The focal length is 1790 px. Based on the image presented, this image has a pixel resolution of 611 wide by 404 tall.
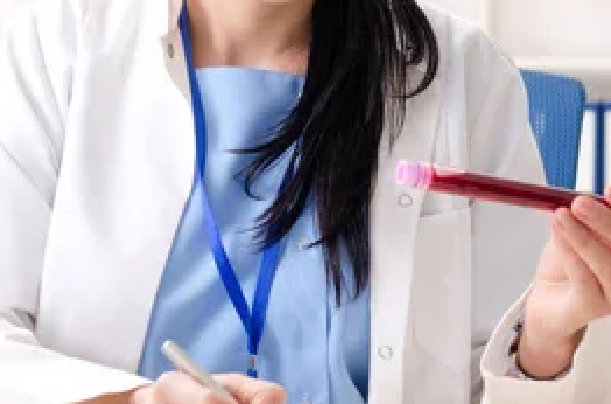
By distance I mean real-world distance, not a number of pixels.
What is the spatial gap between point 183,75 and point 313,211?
20cm

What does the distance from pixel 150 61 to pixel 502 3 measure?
88.1 inches

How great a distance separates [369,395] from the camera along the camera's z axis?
180cm

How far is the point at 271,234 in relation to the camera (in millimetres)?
1816

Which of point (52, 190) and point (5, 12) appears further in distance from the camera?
point (5, 12)

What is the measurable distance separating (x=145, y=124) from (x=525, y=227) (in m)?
0.42

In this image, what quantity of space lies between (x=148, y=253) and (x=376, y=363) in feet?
0.83

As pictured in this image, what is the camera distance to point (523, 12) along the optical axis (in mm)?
4015

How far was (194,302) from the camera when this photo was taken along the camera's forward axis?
6.02ft

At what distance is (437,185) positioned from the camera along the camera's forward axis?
4.19 ft

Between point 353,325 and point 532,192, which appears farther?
point 353,325

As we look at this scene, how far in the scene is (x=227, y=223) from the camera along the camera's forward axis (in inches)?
73.1

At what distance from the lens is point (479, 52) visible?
197 cm

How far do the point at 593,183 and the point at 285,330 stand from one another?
2028 mm

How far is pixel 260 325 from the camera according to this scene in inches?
71.4

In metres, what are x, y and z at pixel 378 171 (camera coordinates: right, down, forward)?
(0.08, -0.03, 1.86)

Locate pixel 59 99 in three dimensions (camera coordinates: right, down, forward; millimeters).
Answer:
(-256, -107, 1866)

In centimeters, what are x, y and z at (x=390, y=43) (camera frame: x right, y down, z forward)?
(9, -17, 193)

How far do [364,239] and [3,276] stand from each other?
36 cm

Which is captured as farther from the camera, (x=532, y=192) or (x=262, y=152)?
(x=262, y=152)

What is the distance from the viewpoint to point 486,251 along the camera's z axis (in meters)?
1.89

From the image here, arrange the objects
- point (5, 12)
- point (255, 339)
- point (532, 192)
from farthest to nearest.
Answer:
1. point (5, 12)
2. point (255, 339)
3. point (532, 192)

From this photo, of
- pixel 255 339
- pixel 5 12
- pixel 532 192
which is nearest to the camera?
pixel 532 192
